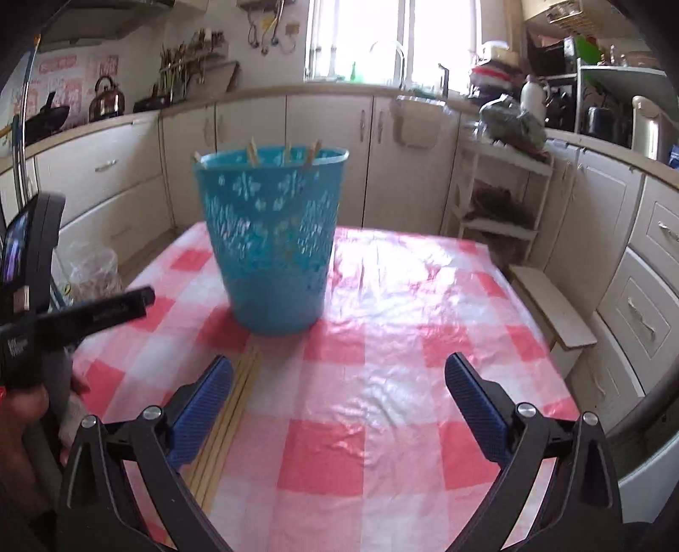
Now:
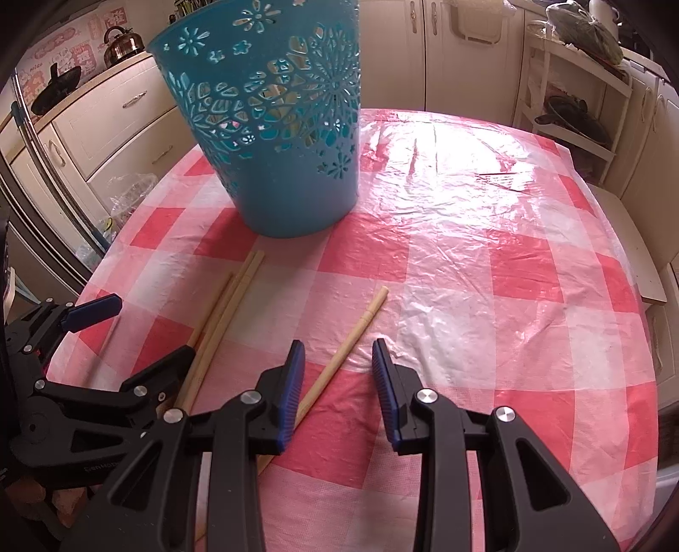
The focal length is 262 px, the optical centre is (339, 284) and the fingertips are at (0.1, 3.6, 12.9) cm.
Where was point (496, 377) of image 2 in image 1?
[435, 415]
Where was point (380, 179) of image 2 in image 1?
[338, 292]
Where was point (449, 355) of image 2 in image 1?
[401, 406]
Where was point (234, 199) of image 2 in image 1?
[232, 303]
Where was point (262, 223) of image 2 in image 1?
[257, 325]
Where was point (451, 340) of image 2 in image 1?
[401, 397]
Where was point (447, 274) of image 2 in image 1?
[393, 357]
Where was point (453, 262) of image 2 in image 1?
[396, 349]
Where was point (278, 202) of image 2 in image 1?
[274, 310]
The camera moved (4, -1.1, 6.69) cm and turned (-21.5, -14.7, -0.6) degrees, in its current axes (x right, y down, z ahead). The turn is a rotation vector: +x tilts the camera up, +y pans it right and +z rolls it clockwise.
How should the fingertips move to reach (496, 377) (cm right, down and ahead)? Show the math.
Same point in image 1: (435, 415)
Lens distortion: too large to triangulate
Depth ≈ 11.1 cm
Right of the camera ≈ 8.1 cm
Down from the camera ≈ 4.8 cm
Offset = (right, down, depth) - fingertips = (8.1, 4.8, 11.1) - (0.1, 3.6, 12.9) = (8.0, 1.2, -1.8) cm
Is that point where the fingertips would close? no
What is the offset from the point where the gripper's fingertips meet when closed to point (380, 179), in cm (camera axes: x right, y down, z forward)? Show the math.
Same point in image 1: (338, 292)
Lens distortion: too large to triangulate
Depth ≈ 21.0 cm
Right of the camera ≈ 3.5 cm
Down from the camera ≈ -9.0 cm
Offset = (right, down, depth) - fingertips = (3.5, -9.0, 21.0) - (0.1, 3.6, 12.9) = (3.4, -12.6, 8.1) cm
Is that point where the fingertips would close? no
